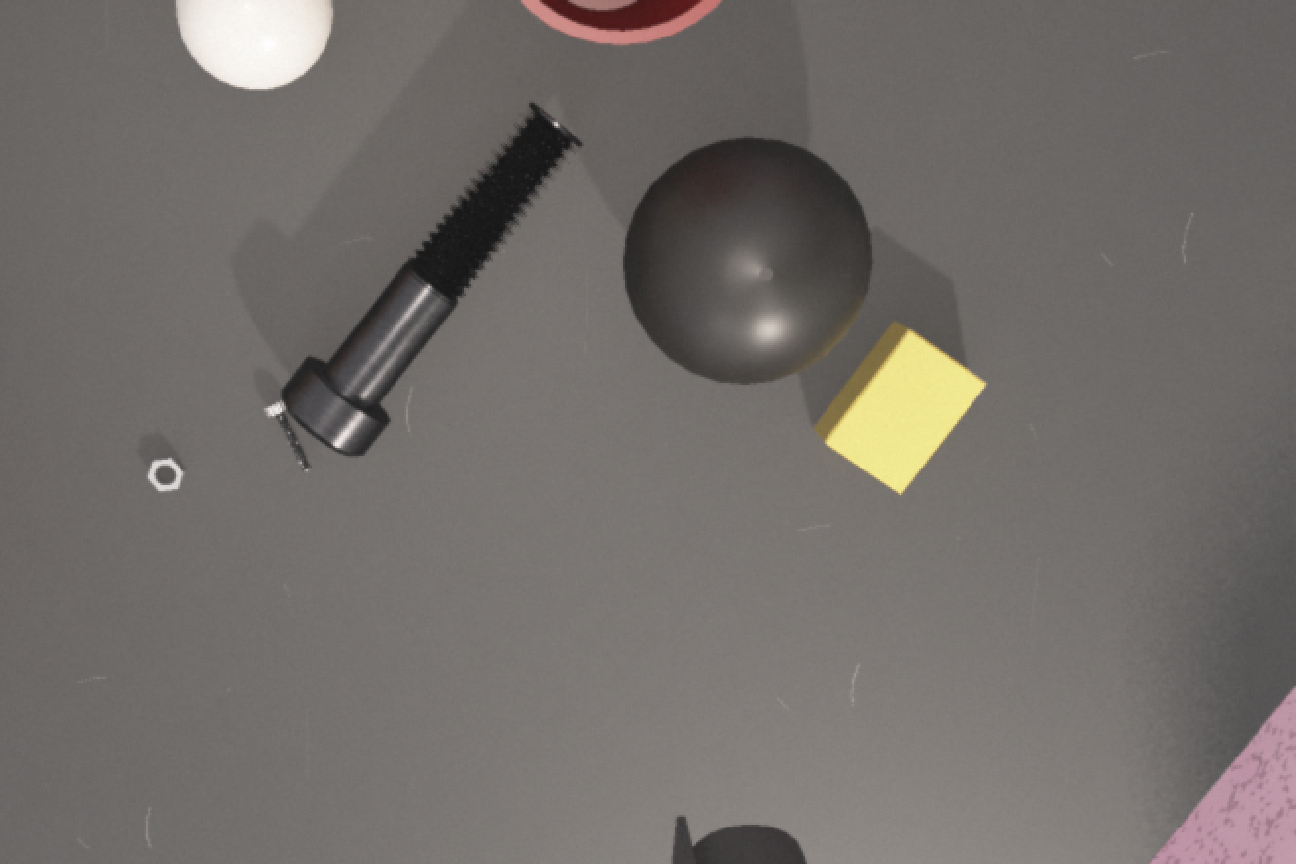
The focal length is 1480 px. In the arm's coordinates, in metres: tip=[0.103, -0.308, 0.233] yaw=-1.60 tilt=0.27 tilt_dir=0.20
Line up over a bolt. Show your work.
Bolt: at (423, 294)
Where the gripper would land: (453, 331)
Offset right in the image: about -0.007 m
Offset up in the image: about 0.013 m
Image right, in the arm's axes = (cos(yaw), sin(yaw)) = (cos(-1.60), sin(-1.60)) = (-0.029, -1.000)
Image up, in the arm's axes = (-sin(yaw), cos(yaw)) = (1.000, -0.029)
Move = offset right * image right + offset up * image up = -0.007 * (-0.029, -1.000) + 0.013 * (1.000, -0.029) = (0.013, 0.007) m
New position = tip + move = (0.103, -0.308) + (0.013, 0.007) = (0.116, -0.301) m
Distance to move = sqrt(0.013^2 + 0.007^2) = 0.015 m
Already lined up (within 0.02 m)? 0.015 < 0.02, so yes
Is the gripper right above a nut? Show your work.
Nut: at (156, 476)
Where the gripper would land: (453, 331)
Offset right in the image: about -0.092 m
Offset up in the image: about -0.046 m
Image right, in the arm's axes = (cos(yaw), sin(yaw)) = (cos(-1.60), sin(-1.60)) = (-0.029, -1.000)
Image up, in the arm's axes = (-sin(yaw), cos(yaw)) = (1.000, -0.029)
Move = offset right * image right + offset up * image up = -0.092 * (-0.029, -1.000) + (-0.046) * (1.000, -0.029) = (-0.043, 0.093) m
New position = tip + move = (0.103, -0.308) + (-0.043, 0.093) = (0.060, -0.215) m
Distance to move = sqrt((-0.043)^2 + 0.093^2) = 0.102 m
Lined up (within 0.02 m)? 0.102 >= 0.02, so no
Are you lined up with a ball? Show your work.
Ball: at (748, 261)
Where the gripper would land: (453, 331)
Offset right in the image: about 0.076 m
Offset up in the image: about 0.027 m
Image right, in the arm's axes = (cos(yaw), sin(yaw)) = (cos(-1.60), sin(-1.60)) = (-0.029, -1.000)
Image up, in the arm's axes = (-sin(yaw), cos(yaw)) = (1.000, -0.029)
Move = offset right * image right + offset up * image up = 0.076 * (-0.029, -1.000) + 0.027 * (1.000, -0.029) = (0.025, -0.077) m
New position = tip + move = (0.103, -0.308) + (0.025, -0.077) = (0.128, -0.385) m
Distance to move = sqrt(0.025^2 + (-0.077)^2) = 0.081 m
Lined up (within 0.02 m)? 0.081 >= 0.02, so no
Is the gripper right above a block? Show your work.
Block: at (898, 407)
Where the gripper would land: (453, 331)
Offset right in the image: about 0.129 m
Offset up in the image: about -0.018 m
Image right, in the arm's axes = (cos(yaw), sin(yaw)) = (cos(-1.60), sin(-1.60)) = (-0.029, -1.000)
Image up, in the arm's axes = (-sin(yaw), cos(yaw)) = (1.000, -0.029)
Move = offset right * image right + offset up * image up = 0.129 * (-0.029, -1.000) + (-0.018) * (1.000, -0.029) = (-0.022, -0.128) m
New position = tip + move = (0.103, -0.308) + (-0.022, -0.128) = (0.081, -0.436) m
Distance to move = sqrt((-0.022)^2 + (-0.128)^2) = 0.130 m
Lined up (within 0.02 m)? 0.130 >= 0.02, so no
